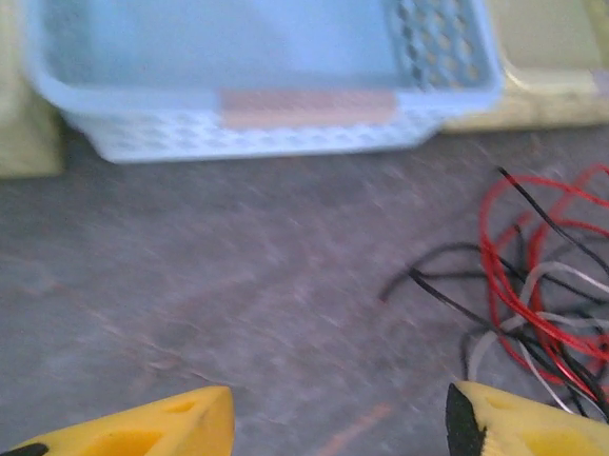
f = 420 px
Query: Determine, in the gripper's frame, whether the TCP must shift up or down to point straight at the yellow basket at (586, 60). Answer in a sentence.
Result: To aim directly at the yellow basket at (586, 60), the end effector must shift, in its own frame, up.
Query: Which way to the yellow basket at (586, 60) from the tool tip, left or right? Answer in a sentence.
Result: To center on the yellow basket at (586, 60), the arm must translate right.
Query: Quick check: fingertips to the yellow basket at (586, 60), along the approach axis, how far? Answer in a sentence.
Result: Moving straight along its axis, the tool tip reaches the level of the yellow basket at (586, 60) after 0.330m.
